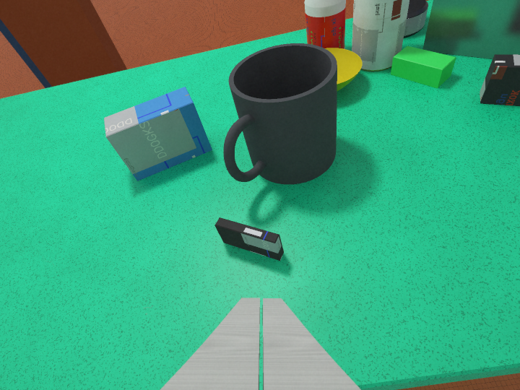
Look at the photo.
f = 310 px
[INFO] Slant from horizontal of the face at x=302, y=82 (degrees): 90
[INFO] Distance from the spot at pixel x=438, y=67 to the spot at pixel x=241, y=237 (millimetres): 313
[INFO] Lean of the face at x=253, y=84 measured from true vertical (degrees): 0
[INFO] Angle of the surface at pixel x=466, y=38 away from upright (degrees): 0
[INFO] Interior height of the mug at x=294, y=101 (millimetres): 101
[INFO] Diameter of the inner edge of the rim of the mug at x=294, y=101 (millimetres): 90
